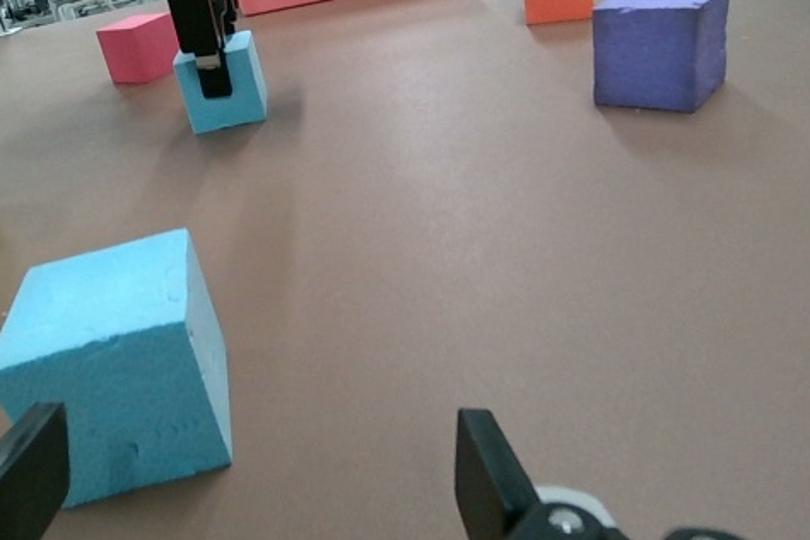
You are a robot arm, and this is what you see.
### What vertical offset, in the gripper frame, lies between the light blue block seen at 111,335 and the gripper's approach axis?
up 1.1 centimetres

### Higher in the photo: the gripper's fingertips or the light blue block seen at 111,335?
the light blue block seen at 111,335

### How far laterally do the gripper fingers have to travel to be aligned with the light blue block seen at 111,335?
left 4.7 centimetres

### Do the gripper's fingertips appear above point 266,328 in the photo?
no

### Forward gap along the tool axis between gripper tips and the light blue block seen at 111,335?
3.0 centimetres

